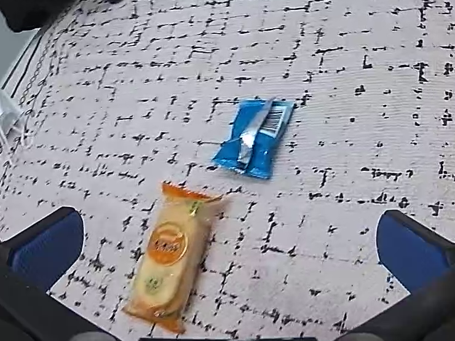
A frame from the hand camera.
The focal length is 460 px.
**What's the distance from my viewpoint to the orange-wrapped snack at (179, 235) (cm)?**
30.3cm

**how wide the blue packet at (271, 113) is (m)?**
0.039m

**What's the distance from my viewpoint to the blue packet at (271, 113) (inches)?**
13.7in

